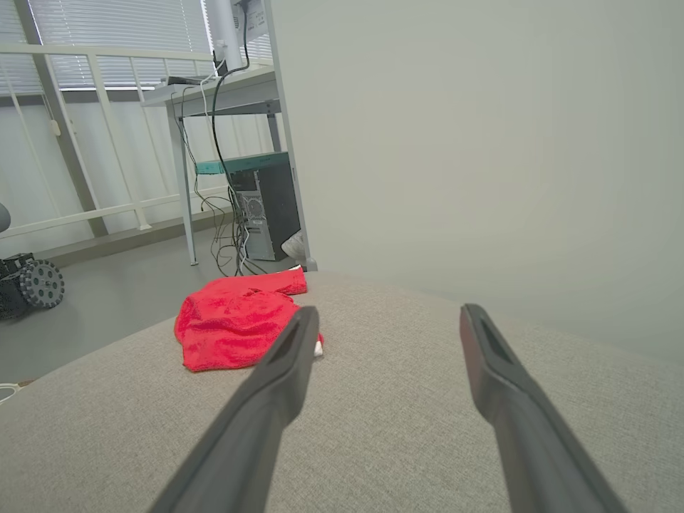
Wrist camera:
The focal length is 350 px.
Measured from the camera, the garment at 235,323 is 39.0 cm away.
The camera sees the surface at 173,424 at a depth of 30.0 cm.
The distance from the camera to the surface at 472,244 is 68.2 cm.
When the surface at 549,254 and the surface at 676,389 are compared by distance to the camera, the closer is the surface at 676,389.
